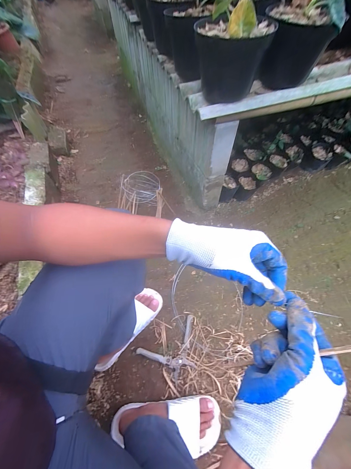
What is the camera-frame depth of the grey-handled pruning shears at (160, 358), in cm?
63.0
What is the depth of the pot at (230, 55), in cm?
45.5
